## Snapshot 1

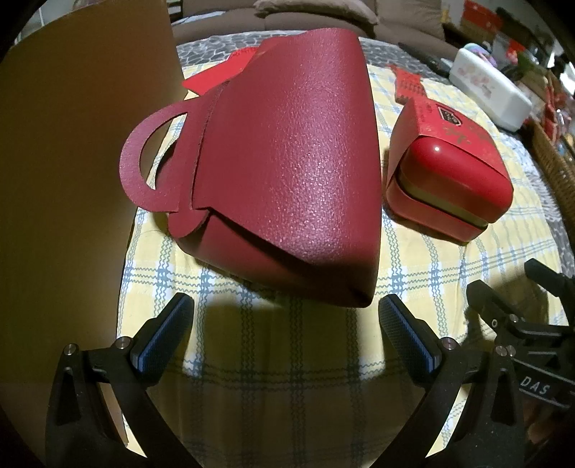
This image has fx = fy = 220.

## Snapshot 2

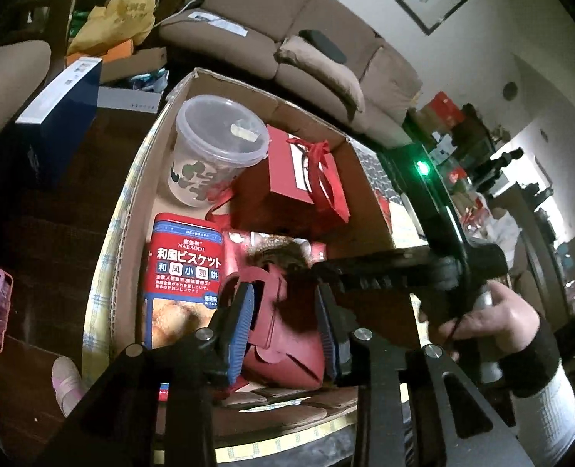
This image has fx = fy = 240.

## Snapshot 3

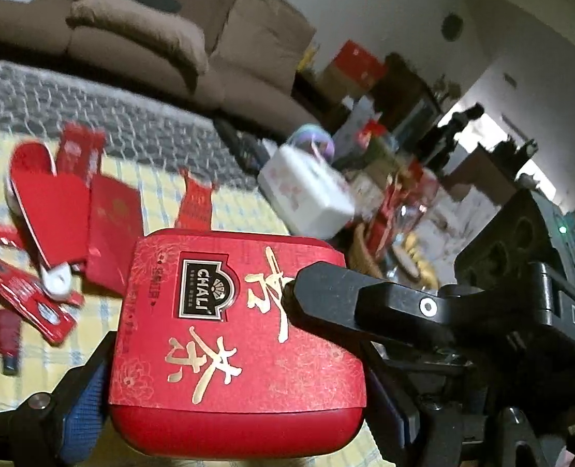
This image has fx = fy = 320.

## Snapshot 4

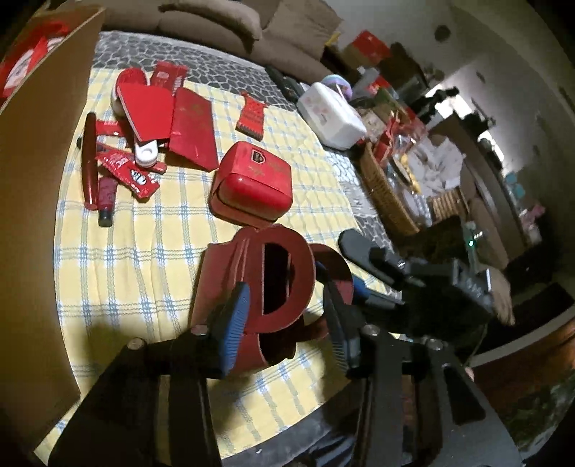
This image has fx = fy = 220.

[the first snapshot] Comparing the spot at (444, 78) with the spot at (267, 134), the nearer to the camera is the spot at (267, 134).
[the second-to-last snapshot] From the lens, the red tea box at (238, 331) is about 0.085 m away.
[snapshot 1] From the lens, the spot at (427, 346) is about 0.062 m away.
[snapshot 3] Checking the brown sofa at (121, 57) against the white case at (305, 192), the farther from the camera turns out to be the brown sofa.
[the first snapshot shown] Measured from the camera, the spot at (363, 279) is 0.066 m away.
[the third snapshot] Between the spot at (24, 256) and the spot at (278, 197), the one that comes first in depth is the spot at (24, 256).
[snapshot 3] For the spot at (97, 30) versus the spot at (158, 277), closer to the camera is the spot at (158, 277).
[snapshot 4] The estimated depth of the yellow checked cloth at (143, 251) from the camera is 0.169 m.
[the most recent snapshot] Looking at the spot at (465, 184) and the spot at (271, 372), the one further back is the spot at (465, 184).
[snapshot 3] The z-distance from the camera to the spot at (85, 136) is 0.365 m.
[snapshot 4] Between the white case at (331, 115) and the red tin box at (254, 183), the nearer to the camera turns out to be the red tin box.
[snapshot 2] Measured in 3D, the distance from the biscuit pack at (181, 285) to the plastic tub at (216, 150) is 0.129 m.
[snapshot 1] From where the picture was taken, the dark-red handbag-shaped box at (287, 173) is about 0.065 m away.
